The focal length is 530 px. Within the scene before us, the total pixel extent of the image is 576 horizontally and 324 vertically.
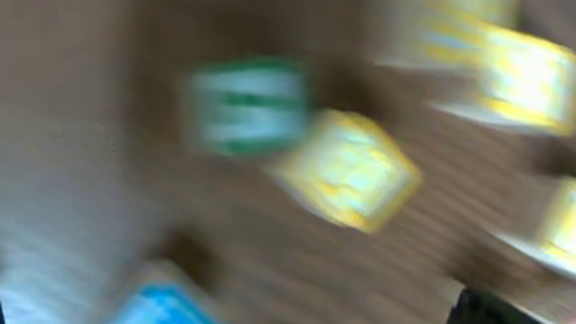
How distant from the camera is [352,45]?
213 millimetres

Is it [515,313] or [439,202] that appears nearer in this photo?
[515,313]

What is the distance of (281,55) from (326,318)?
0.107m

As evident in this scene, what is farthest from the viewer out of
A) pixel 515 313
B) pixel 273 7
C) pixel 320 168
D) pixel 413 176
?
pixel 413 176

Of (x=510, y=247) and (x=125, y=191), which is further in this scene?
(x=510, y=247)

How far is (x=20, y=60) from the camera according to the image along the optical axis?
17.9 centimetres

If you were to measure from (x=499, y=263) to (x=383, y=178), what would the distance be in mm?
84

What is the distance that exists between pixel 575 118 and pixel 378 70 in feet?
0.306

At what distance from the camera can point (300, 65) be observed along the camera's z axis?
0.208 m

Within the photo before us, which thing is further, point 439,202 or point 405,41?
point 439,202

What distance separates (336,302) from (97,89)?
12.6 centimetres

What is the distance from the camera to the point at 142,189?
0.637 ft

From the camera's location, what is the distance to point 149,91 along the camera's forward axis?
192 millimetres

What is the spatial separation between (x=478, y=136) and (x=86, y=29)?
0.165 meters

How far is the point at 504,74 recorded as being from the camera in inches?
7.74

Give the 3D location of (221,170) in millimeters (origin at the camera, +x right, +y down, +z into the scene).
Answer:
(-26, 3, 202)

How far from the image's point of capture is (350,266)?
219 millimetres

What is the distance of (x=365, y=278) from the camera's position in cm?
22.1

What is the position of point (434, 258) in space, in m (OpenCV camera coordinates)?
(0.060, 0.040, 0.229)

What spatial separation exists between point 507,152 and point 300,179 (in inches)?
4.09

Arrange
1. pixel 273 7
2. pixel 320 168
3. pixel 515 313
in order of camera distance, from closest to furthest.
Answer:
1. pixel 515 313
2. pixel 320 168
3. pixel 273 7

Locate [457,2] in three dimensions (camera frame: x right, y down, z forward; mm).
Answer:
(59, -57, 190)

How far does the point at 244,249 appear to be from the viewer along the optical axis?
0.678ft
